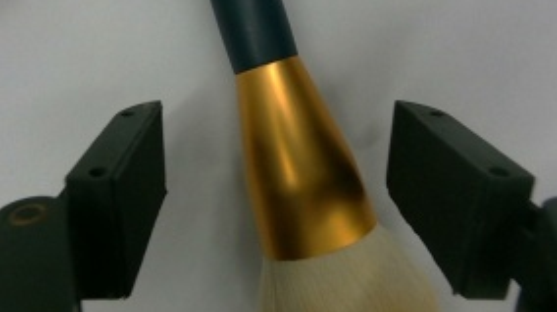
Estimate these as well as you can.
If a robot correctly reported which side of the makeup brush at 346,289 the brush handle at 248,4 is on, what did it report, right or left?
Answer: Left.
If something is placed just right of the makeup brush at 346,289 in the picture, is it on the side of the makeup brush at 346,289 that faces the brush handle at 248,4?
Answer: No.
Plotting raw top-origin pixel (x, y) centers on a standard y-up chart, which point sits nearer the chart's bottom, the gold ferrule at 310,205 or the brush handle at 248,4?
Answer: The brush handle.
